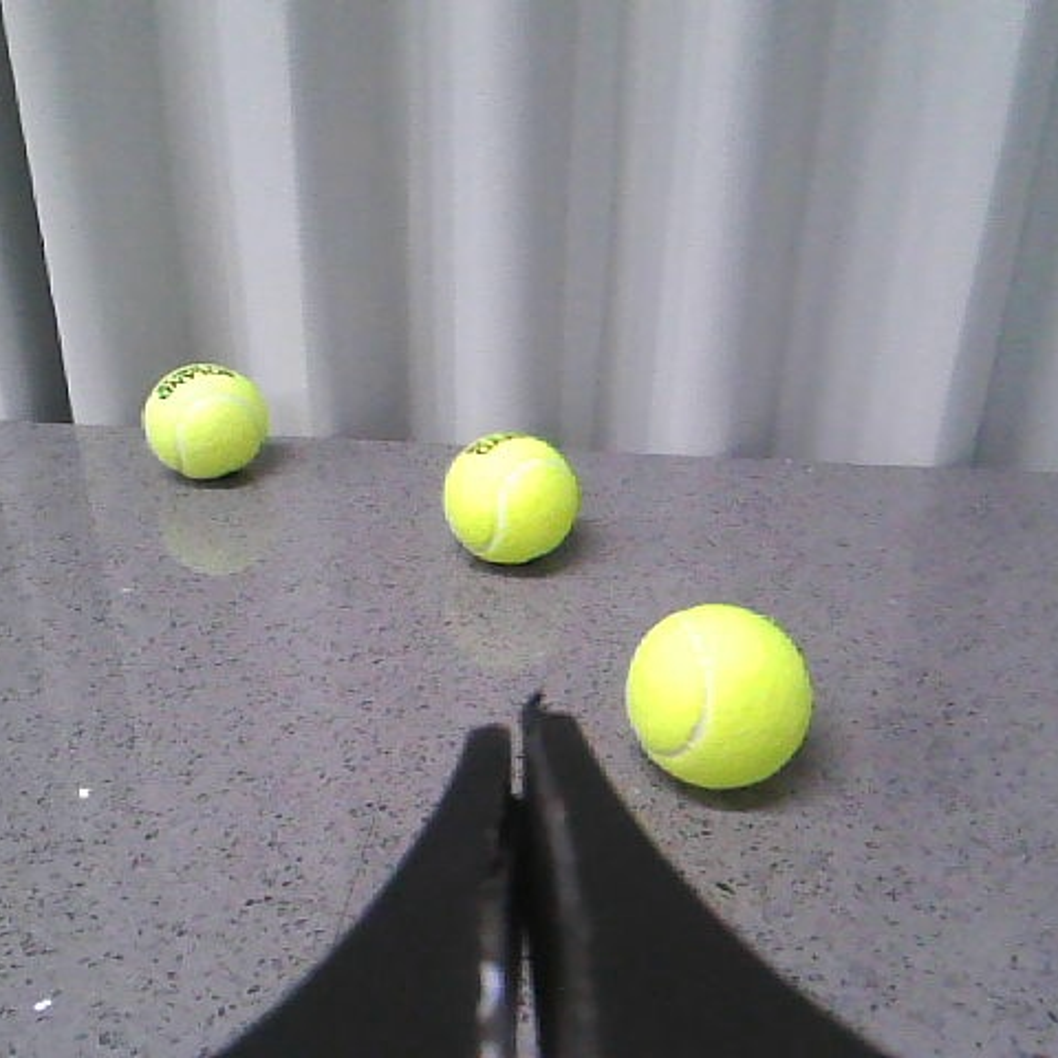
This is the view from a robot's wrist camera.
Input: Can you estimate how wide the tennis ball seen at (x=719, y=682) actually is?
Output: about 6.6 centimeters
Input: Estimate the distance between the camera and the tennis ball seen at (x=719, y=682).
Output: about 37.5 centimeters
